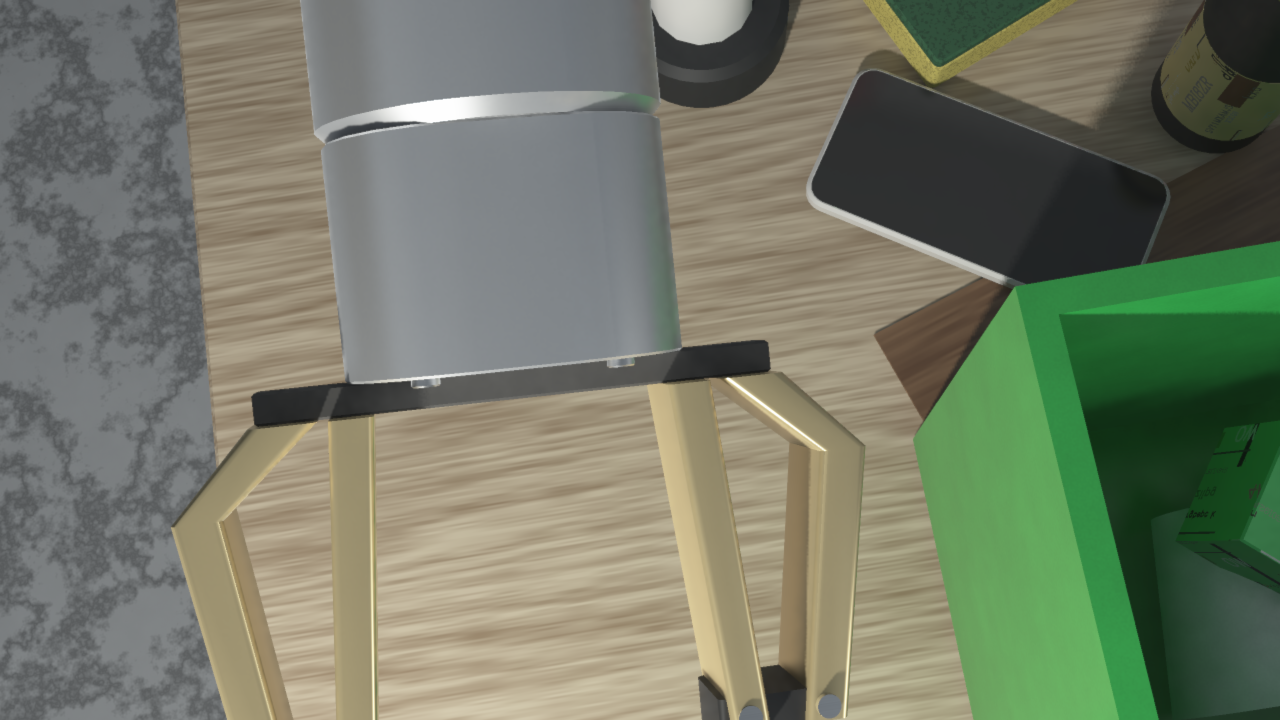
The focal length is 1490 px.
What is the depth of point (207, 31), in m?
0.699
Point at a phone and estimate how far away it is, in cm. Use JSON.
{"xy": [980, 186], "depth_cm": 65.2}
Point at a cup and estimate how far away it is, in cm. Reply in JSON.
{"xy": [1214, 631], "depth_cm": 55.1}
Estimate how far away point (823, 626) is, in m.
0.276
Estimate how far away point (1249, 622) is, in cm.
54.5
